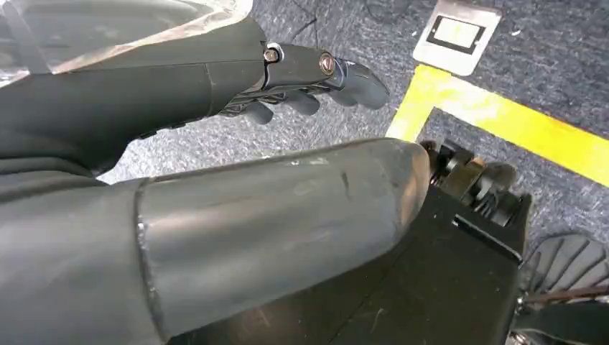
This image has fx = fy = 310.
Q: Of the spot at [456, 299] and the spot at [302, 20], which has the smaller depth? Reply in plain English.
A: Looks like the spot at [456, 299].
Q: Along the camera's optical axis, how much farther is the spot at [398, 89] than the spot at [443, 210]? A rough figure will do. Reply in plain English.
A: About 47 centimetres.
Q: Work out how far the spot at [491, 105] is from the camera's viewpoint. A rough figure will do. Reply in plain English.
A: Depth: 55 centimetres.
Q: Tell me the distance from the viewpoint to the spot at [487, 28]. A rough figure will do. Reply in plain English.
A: 56 centimetres or so.
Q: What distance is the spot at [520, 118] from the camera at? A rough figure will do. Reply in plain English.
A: Depth: 53 centimetres.
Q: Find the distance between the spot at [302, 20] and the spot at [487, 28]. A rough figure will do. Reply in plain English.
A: Close to 40 centimetres.
